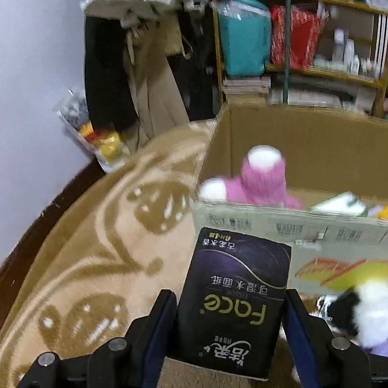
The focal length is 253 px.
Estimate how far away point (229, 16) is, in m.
0.648
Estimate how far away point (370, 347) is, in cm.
16.2
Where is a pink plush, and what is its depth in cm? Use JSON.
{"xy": [261, 180], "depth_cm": 15.5}
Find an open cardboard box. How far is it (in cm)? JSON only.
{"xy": [335, 238], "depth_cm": 14.7}
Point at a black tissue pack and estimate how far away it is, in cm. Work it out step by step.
Position in the image: (234, 303)
Opposite edges: (181, 292), (282, 314)
Apparent size = sqrt((282 - 181)**2 + (314 - 292)**2) = 103 px
Physical size ~ 4.5 cm
Distance = focal length * physical size / apparent size = 253 * 4.5 / 103 = 11.1 cm
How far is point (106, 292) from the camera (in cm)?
24.3
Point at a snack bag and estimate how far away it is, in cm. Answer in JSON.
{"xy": [89, 135], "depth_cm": 85.5}
